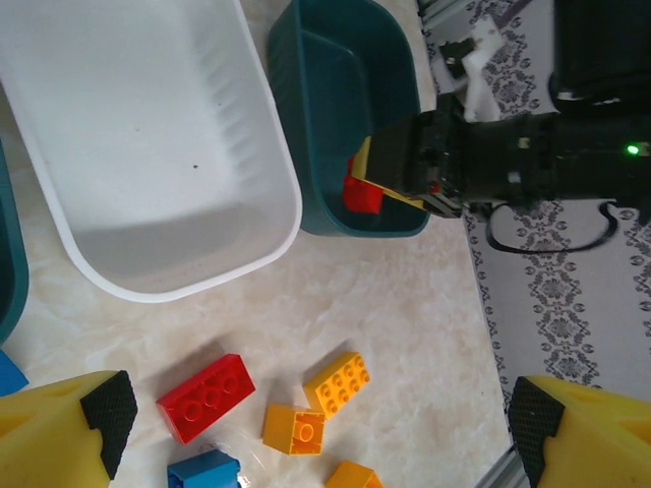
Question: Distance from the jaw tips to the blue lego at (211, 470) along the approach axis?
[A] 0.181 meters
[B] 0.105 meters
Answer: [B] 0.105 meters

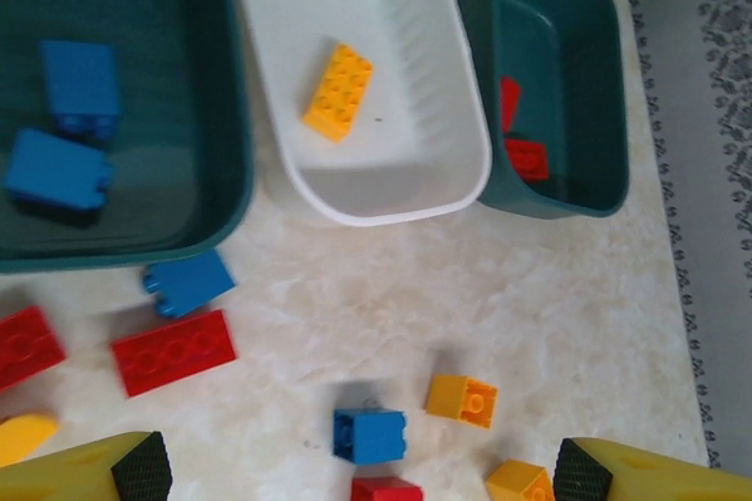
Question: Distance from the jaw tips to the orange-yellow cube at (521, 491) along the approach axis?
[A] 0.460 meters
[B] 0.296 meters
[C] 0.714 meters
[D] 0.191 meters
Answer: [D] 0.191 meters

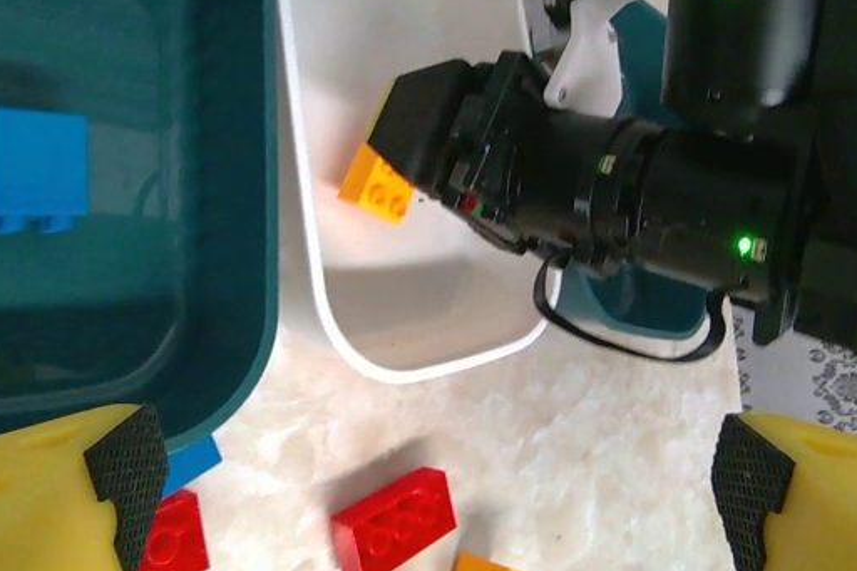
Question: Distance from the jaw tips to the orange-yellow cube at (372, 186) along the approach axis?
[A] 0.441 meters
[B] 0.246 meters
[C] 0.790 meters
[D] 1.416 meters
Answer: [B] 0.246 meters

